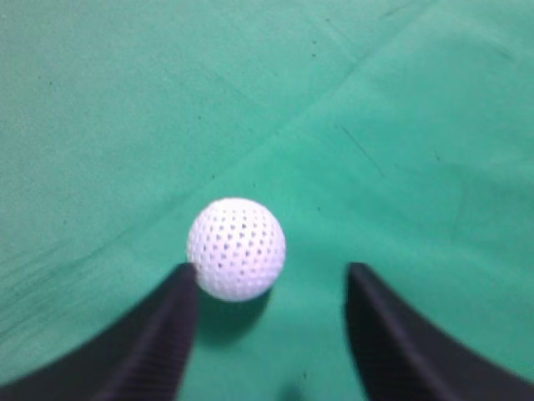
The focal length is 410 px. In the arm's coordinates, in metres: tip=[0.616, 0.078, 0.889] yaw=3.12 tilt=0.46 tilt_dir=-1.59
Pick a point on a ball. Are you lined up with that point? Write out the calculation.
Ball: at (236, 249)
Going straight down, the gripper lands at: (273, 277)
Offset right in the image ≈ -0.014 m
Offset up in the image ≈ 0.011 m
Image right, in the arm's axes = (cos(yaw), sin(yaw)) = (cos(3.12), sin(3.12)) = (-1.000, 0.022)
Image up, in the arm's axes = (-sin(yaw), cos(yaw)) = (-0.022, -1.000)
Move = offset right · image right + offset up · image up = -0.014 · (-1.000, 0.022) + 0.011 · (-0.022, -1.000) = (0.014, -0.011) m
Target = tip + move = (0.616, 0.078) + (0.014, -0.011) = (0.630, 0.067) m
Distance to move = √(0.014² + (-0.011)²) = 0.018 m
Lined up (within 0.02 m)? 0.018 < 0.02, so yes
